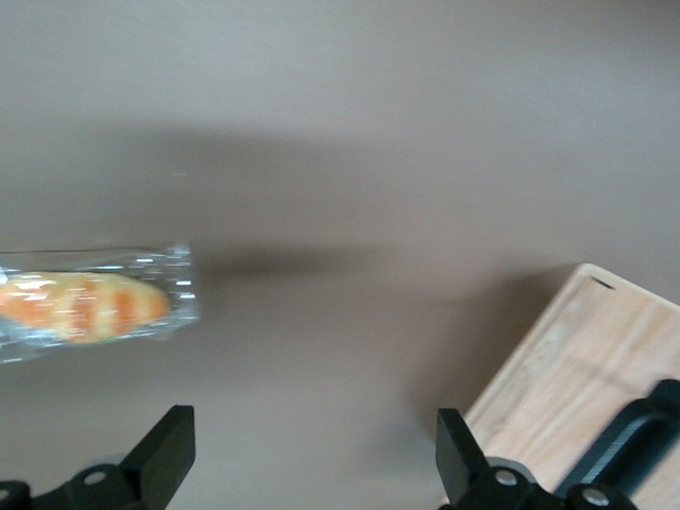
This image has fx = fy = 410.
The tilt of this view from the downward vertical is 28 degrees.
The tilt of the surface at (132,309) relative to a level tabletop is 30 degrees.
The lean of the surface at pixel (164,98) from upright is 90 degrees.
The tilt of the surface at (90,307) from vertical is 62 degrees.
